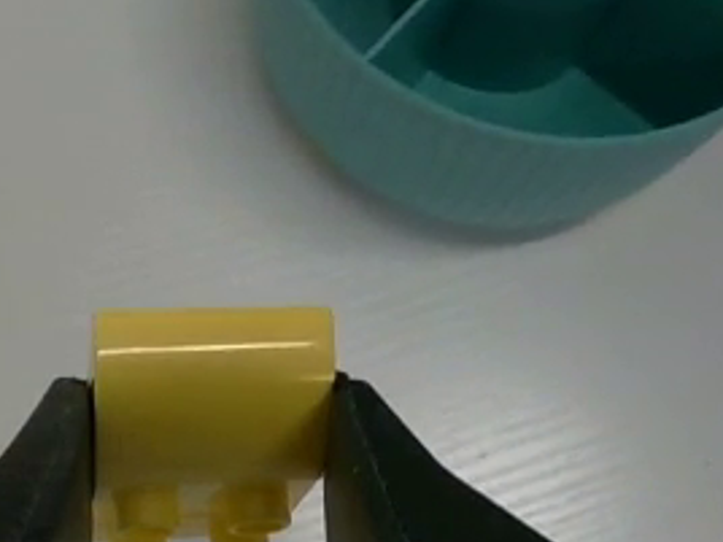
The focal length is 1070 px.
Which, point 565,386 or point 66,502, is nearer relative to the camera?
point 66,502

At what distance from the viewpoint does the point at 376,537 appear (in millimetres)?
101

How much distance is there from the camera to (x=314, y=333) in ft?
0.458

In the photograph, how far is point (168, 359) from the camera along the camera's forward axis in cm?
13.4

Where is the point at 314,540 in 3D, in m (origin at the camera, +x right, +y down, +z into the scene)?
(-0.014, 0.077, 0.306)

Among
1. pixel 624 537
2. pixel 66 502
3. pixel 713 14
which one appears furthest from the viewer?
pixel 624 537

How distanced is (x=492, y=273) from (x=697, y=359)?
0.067 meters

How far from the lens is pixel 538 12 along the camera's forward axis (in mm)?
277

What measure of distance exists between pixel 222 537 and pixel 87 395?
0.032 meters

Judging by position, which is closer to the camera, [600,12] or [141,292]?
[600,12]

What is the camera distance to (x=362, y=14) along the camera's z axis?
0.326m

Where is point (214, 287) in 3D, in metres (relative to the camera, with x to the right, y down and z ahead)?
(-0.045, 0.005, 0.321)

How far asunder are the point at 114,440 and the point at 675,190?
0.255 m

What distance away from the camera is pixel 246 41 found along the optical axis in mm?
344

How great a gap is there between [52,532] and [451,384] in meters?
0.236

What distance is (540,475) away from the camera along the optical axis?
319 mm

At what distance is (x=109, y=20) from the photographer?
1.115ft

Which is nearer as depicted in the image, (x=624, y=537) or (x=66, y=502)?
(x=66, y=502)

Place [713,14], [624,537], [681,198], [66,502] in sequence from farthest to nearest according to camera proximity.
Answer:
[681,198]
[624,537]
[713,14]
[66,502]

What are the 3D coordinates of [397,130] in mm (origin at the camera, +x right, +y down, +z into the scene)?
(8, -34, 263)

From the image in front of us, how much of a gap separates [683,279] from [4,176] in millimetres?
214

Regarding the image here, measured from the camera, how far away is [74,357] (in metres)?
0.310

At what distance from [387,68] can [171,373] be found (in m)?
0.155
